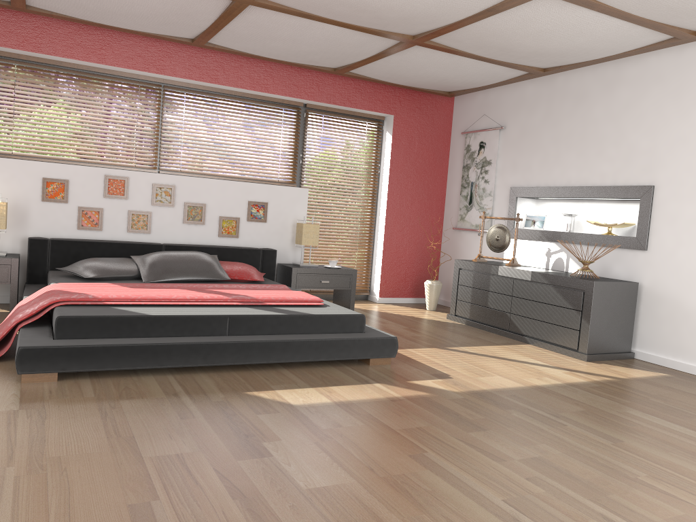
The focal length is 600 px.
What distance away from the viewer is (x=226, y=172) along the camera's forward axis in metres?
6.05

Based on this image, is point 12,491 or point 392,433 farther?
point 392,433

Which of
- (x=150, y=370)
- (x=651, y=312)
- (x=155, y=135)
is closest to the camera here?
(x=150, y=370)

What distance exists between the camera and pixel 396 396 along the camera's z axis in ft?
10.6

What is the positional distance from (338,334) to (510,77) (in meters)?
3.30

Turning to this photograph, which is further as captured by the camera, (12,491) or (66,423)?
(66,423)

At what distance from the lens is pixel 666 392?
378cm

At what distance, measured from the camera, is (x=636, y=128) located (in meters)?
4.87

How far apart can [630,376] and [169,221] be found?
4.04 metres

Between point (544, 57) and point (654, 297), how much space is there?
6.82 ft

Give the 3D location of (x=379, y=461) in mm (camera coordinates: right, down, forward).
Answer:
(123, 781, 2351)

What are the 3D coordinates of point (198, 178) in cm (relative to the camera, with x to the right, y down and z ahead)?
(-141, -78, 566)

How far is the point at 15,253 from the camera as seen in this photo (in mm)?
4976

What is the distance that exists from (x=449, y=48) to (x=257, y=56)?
1818 millimetres

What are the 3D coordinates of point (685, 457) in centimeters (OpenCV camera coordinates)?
(149, 87, 265)

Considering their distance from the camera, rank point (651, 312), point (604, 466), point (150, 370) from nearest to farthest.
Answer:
point (604, 466) → point (150, 370) → point (651, 312)

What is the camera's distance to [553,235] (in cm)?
558

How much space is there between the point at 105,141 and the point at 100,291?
237 cm

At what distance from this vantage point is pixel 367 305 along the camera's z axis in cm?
656

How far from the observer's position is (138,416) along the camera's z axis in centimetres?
263

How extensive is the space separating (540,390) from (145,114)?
14.0 feet

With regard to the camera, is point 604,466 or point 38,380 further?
point 38,380

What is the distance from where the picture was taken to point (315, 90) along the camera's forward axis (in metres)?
6.21
